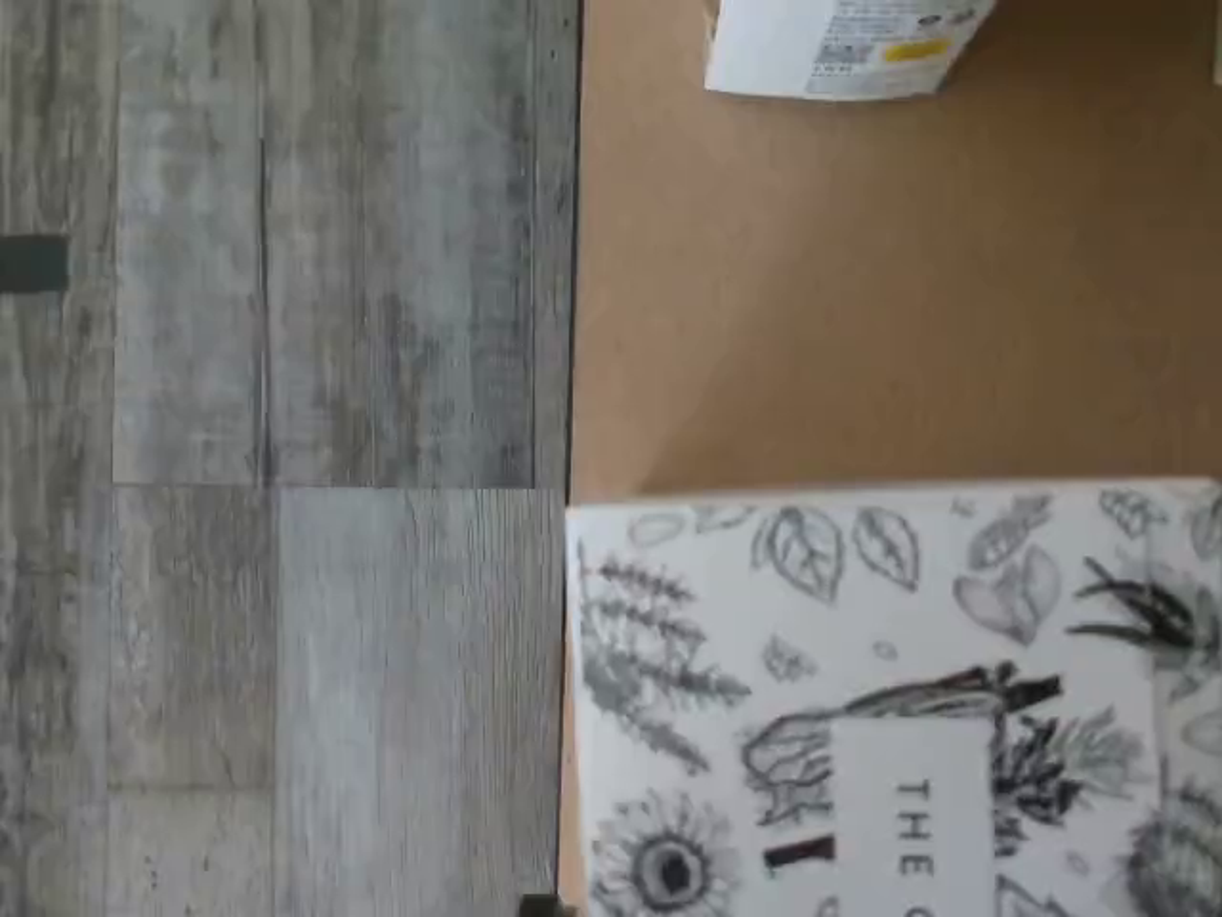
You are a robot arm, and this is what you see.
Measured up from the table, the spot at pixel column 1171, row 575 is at 7.2in.
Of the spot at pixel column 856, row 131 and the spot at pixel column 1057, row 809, the spot at pixel column 1057, row 809 is higher.
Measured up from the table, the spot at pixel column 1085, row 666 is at 7.3in.
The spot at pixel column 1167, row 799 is 7.3in above the table.
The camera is 11.6in above the table.
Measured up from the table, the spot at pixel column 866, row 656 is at 7.2in.
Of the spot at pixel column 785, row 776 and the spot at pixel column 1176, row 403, the spot at pixel column 1176, row 403 is lower.
